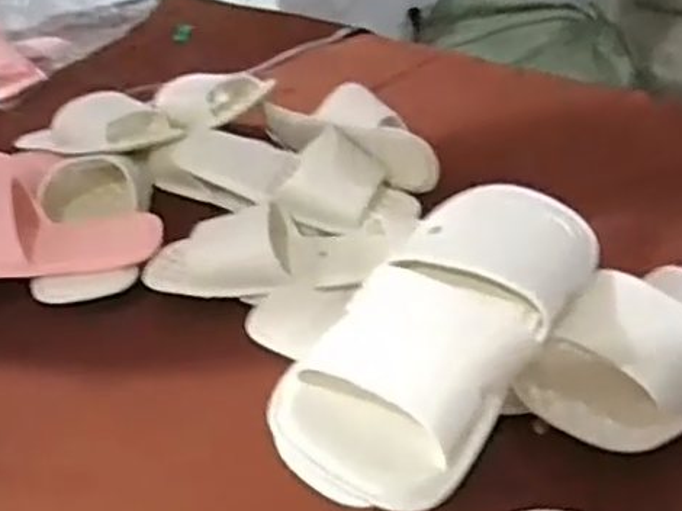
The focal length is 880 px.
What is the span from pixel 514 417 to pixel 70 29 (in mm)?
1039

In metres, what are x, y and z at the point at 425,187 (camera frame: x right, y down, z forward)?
(0.079, -0.064, 0.844)

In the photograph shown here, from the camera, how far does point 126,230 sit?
80.3cm

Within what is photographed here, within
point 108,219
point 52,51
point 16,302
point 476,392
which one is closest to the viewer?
point 476,392

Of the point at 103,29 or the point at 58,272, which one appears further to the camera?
the point at 103,29

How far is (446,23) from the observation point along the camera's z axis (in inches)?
94.81

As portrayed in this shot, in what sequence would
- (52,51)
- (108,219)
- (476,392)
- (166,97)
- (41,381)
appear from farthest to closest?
1. (52,51)
2. (166,97)
3. (108,219)
4. (41,381)
5. (476,392)

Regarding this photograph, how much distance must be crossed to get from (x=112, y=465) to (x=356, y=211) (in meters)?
0.332

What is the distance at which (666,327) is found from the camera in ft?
1.955

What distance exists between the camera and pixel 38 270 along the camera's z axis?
0.746 m

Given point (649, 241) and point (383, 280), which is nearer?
point (383, 280)

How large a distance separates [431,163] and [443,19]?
66.54 inches

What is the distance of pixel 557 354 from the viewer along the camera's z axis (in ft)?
1.897

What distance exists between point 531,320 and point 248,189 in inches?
14.30

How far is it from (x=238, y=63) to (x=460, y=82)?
498 mm

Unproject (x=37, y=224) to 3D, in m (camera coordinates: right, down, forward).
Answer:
(-0.281, -0.029, 0.798)

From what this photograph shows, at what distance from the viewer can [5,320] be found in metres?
0.703

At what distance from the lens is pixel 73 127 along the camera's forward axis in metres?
0.926

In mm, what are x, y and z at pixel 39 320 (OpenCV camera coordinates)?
(-245, 53, 702)

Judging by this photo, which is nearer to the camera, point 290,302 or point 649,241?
point 290,302

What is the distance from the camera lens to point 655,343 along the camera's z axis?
58.6 centimetres

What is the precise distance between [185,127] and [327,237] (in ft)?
0.843

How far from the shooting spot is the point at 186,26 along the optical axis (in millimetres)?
1452
